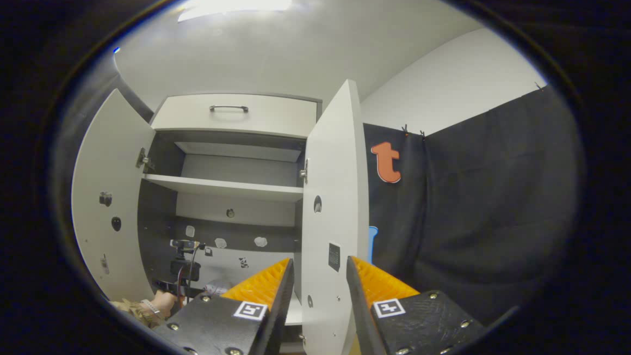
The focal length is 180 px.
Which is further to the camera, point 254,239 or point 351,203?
point 254,239

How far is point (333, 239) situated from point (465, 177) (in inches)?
37.71

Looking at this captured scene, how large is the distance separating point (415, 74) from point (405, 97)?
344 mm

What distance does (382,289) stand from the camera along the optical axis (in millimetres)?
82

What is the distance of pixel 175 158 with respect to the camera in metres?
0.501

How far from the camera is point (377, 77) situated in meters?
1.609

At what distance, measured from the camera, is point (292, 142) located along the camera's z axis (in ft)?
1.564

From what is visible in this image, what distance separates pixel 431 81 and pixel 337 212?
168.1 cm

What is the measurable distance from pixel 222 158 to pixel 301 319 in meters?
0.716

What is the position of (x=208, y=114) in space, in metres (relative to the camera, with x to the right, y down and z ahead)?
(-0.293, -0.201, 0.389)

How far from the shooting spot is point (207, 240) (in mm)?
545

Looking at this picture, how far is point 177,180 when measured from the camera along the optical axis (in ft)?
1.173

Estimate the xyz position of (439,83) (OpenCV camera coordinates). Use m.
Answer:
(1.039, -0.929, 1.010)

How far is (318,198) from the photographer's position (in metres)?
0.303

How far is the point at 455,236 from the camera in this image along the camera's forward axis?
66.9 cm

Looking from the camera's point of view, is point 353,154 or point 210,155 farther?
point 210,155

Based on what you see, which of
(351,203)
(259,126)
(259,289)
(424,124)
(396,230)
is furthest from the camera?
(424,124)

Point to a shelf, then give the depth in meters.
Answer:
(225, 187), 0.385 meters
